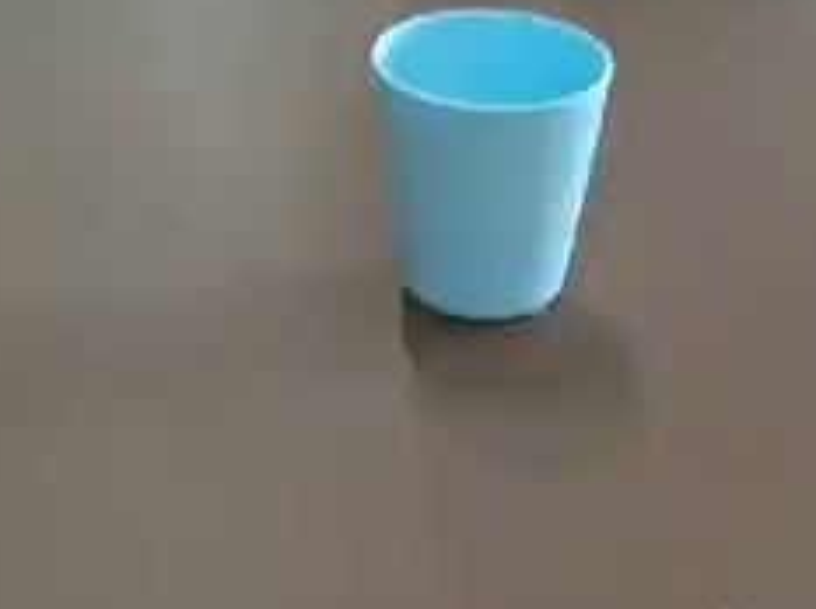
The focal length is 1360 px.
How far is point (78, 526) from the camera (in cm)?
37.5
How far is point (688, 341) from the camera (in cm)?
47.2
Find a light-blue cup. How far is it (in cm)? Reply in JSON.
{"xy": [485, 159], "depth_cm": 41.2}
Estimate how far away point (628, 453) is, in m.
0.424
